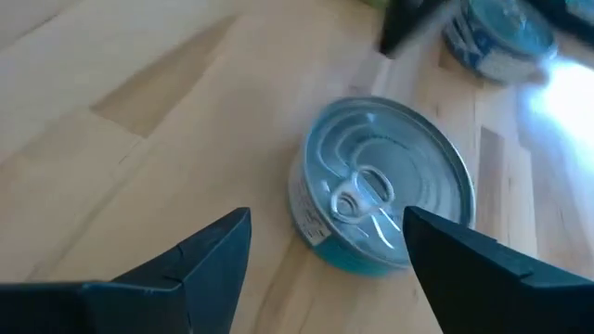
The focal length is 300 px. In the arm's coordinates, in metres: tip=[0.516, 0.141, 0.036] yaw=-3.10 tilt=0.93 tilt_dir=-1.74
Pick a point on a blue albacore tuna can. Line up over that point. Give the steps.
Blue albacore tuna can: pixel (497, 33)
Going straight down, the gripper lands at: (319, 232)
Gap right in the picture ≈ 0.147 m
Gap up in the picture ≈ 0.171 m
Picture right, in the arm's axes = (cos(yaw), sin(yaw)) = (cos(-3.10), sin(-3.10)) = (-0.999, -0.042)
Picture up, in the arm's axes = (-sin(yaw), cos(yaw)) = (0.042, -0.999)
Move = gap right × picture right + gap up × picture up = 0.147 × (-0.999, -0.042) + 0.171 × (0.042, -0.999) = (-0.140, -0.177) m
New position = tip + move = (0.516, 0.141) + (-0.140, -0.177) = (0.376, -0.036) m
Distance to move = √((-0.140)² + (-0.177)²) = 0.226 m
Lined up before moving (within 0.02 m)? 0.226 ≥ 0.02, so no
